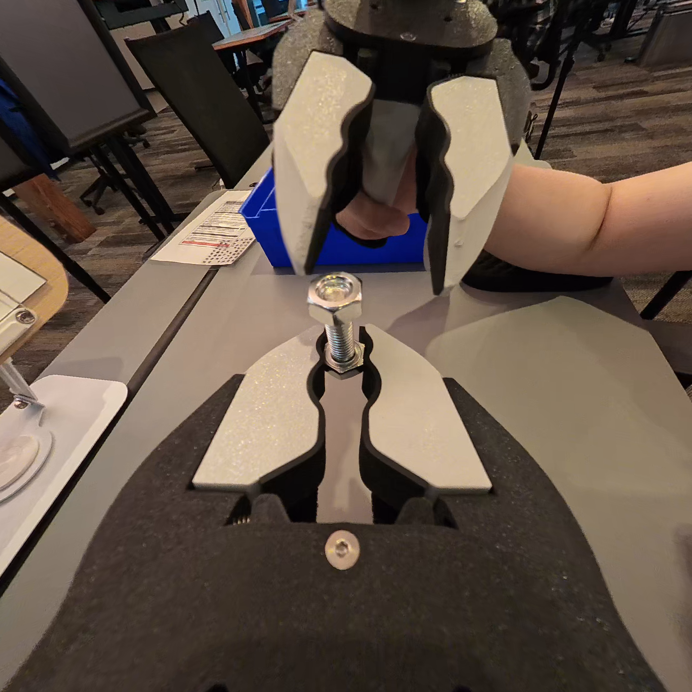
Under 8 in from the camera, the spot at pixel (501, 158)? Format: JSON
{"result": true}
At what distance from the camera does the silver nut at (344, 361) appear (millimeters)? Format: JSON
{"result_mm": 112}
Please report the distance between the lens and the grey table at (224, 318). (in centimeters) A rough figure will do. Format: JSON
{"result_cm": 43}
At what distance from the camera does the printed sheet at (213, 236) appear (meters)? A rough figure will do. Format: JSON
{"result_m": 0.58}
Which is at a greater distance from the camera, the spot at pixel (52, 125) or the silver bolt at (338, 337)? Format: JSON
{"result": "spot at pixel (52, 125)"}
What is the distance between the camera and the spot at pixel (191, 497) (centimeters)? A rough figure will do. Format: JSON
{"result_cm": 6}
